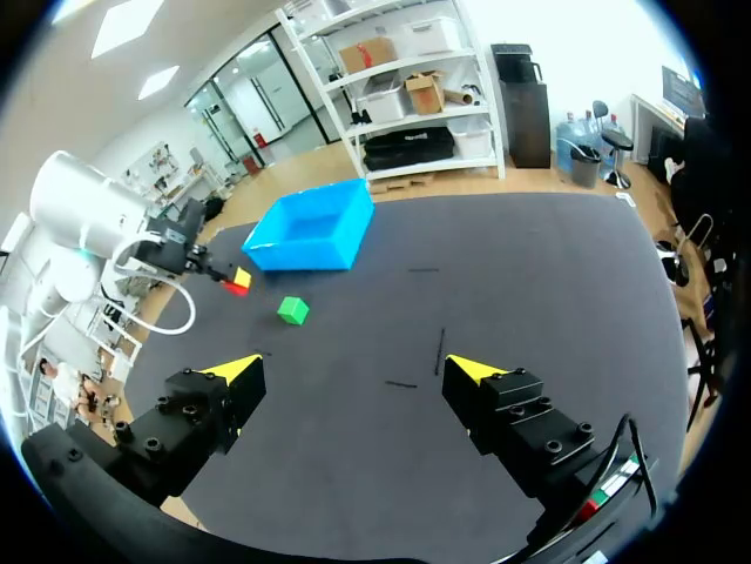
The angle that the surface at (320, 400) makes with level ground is 0°.
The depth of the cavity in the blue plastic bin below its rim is 7.1 cm.
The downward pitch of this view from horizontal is 47°.
